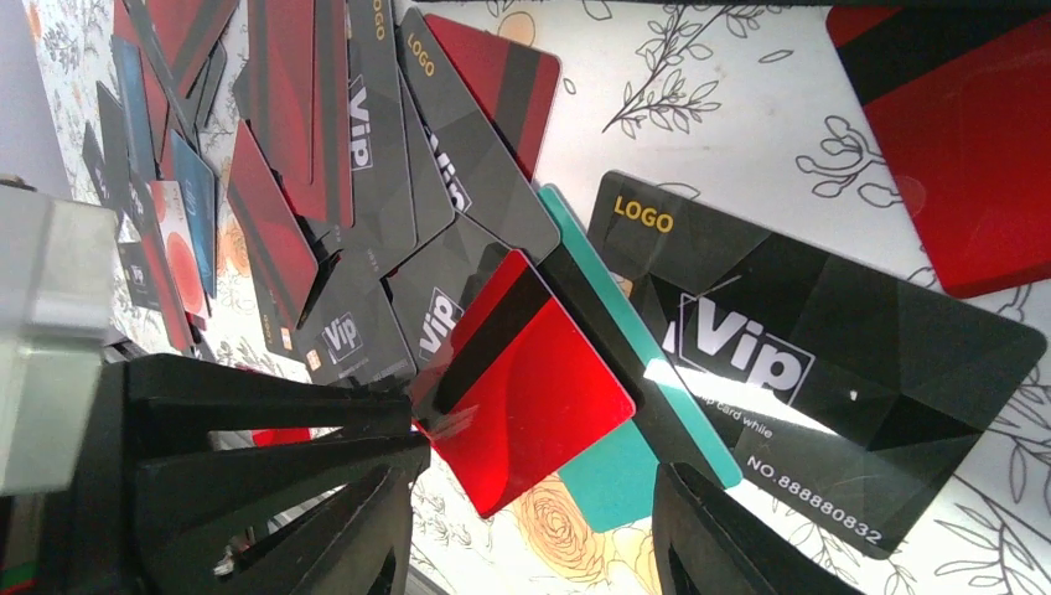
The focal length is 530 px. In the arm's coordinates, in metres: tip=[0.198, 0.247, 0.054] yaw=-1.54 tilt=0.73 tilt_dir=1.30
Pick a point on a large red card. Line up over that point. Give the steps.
Large red card: at (519, 397)
Going straight down, the gripper lands at: (664, 405)
Gap right in the picture ≈ -0.045 m
Gap up in the picture ≈ -0.010 m
Picture right, in the arm's axes = (cos(yaw), sin(yaw)) = (cos(-1.54), sin(-1.54)) = (0.031, -1.000)
Picture up, in the arm's axes = (-sin(yaw), cos(yaw)) = (1.000, 0.031)
Move = gap right × picture right + gap up × picture up = -0.045 × (0.031, -1.000) + (-0.010) × (1.000, 0.031) = (-0.011, 0.045) m
New position = tip + move = (0.198, 0.247) + (-0.011, 0.045) = (0.187, 0.292) m
Distance to move = √((-0.011)² + 0.045²) = 0.046 m
Lined up before the move (within 0.02 m)? 0.046 ≥ 0.02, so no
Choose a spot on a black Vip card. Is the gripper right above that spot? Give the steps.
Black Vip card: at (855, 391)
Going straight down, the gripper lands at: (664, 405)
Gap right in the picture ≈ 0.038 m
Gap up in the picture ≈ 0.014 m
Picture right, in the arm's axes = (cos(yaw), sin(yaw)) = (cos(-1.54), sin(-1.54)) = (0.031, -1.000)
Picture up, in the arm's axes = (-sin(yaw), cos(yaw)) = (1.000, 0.031)
Move = gap right × picture right + gap up × picture up = 0.038 × (0.031, -1.000) + 0.014 × (1.000, 0.031) = (0.015, -0.038) m
New position = tip + move = (0.198, 0.247) + (0.015, -0.038) = (0.213, 0.209) m
Distance to move = √(0.015² + (-0.038)²) = 0.041 m
Lined up (within 0.02 m)? 0.041 ≥ 0.02, so no
